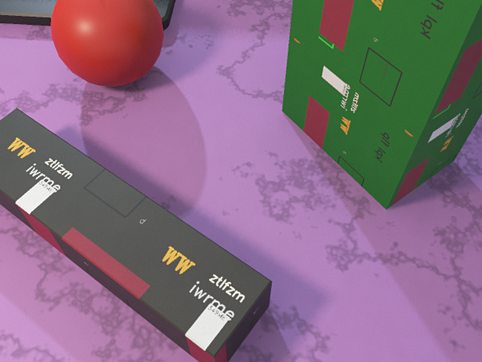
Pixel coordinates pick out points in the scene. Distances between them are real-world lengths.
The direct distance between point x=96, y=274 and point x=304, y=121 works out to 6.5 inches.
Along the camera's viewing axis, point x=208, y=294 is 9.4 inches out.
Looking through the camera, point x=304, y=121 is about 13.1 inches away.
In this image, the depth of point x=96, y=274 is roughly 10.5 inches.
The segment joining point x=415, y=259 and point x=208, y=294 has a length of 5.0 inches.
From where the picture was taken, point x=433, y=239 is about 11.6 inches away.
